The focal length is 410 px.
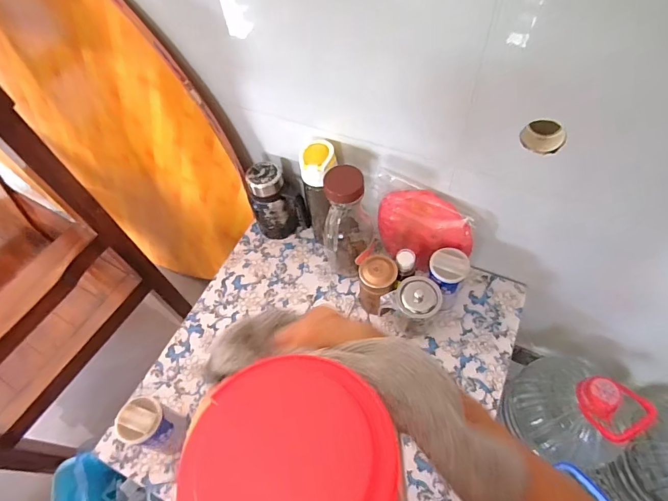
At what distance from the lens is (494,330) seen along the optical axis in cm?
74.4

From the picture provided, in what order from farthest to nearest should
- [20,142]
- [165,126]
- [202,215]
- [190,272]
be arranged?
[190,272], [202,215], [165,126], [20,142]

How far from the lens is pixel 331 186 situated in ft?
2.079

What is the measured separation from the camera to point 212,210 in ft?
3.237

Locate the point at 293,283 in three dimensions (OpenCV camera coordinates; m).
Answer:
(-0.082, 0.067, 0.831)

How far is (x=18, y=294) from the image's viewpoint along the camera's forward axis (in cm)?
77.3

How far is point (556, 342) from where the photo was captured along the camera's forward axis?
0.910m

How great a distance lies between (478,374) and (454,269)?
0.621 ft

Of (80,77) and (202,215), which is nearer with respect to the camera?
(80,77)

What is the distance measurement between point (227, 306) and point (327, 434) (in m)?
0.677

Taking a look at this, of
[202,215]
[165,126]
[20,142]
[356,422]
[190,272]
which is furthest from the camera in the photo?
[190,272]

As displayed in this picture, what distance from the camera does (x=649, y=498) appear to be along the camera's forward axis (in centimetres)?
82.6

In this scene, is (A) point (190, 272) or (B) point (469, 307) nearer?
(B) point (469, 307)

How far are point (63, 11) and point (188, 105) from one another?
0.255m

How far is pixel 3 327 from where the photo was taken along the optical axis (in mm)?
747

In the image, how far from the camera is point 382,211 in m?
0.779

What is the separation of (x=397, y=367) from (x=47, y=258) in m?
0.843

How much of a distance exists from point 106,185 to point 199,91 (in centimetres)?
63.3

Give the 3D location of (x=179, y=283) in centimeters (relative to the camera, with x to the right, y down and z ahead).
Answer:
(-55.4, 11.8, 146.8)

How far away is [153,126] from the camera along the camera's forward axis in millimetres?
836

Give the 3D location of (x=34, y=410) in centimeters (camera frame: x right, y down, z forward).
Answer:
(-64.0, 34.2, 87.6)

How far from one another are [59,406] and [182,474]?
1957 millimetres

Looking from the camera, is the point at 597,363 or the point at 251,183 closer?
the point at 251,183
